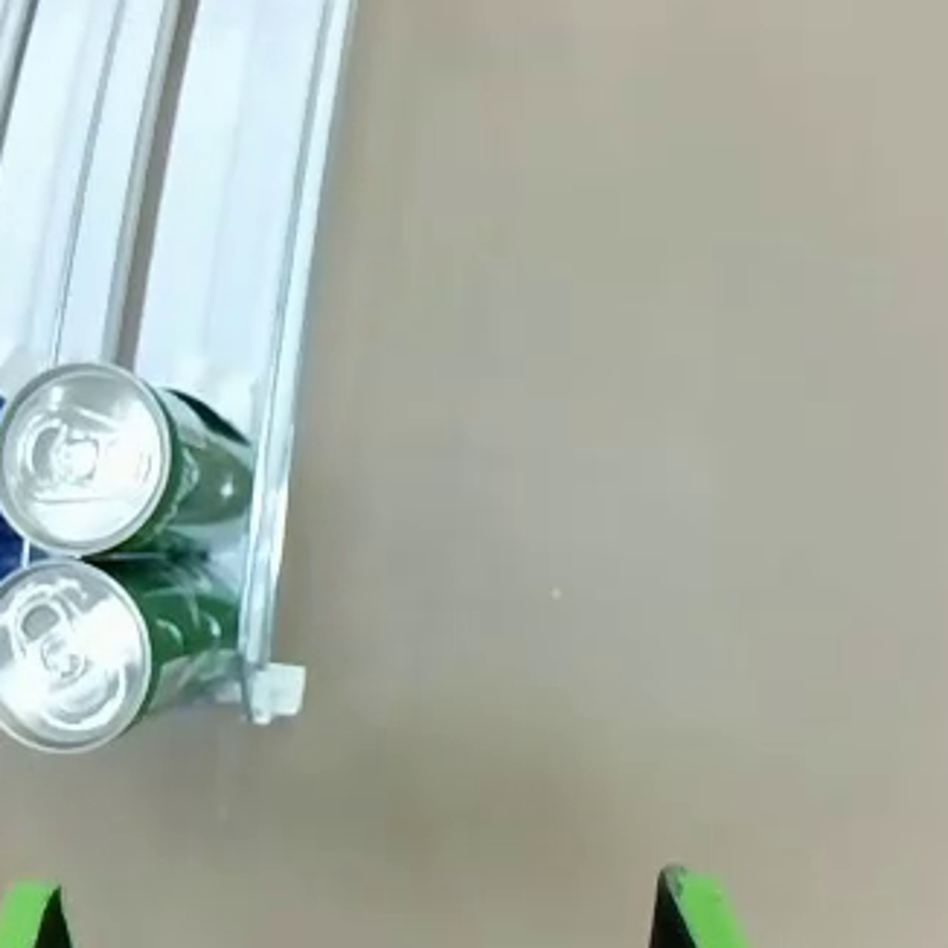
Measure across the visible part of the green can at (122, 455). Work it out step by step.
Actual size: about 4.8 cm
Opposite edges: (122, 370), (122, 553)
Apparent size = 553 - 370 = 183 px
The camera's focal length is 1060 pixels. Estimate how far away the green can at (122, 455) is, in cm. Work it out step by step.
Distance from the camera = focal length * actual size / apparent size = 1060 * 4.8 / 183 = 27.8 cm
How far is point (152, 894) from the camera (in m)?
0.415
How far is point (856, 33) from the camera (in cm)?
39.0
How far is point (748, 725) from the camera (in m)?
0.398
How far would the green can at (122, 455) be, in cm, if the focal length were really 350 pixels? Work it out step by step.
Distance from the camera = focal length * actual size / apparent size = 350 * 4.8 / 183 = 9.2 cm
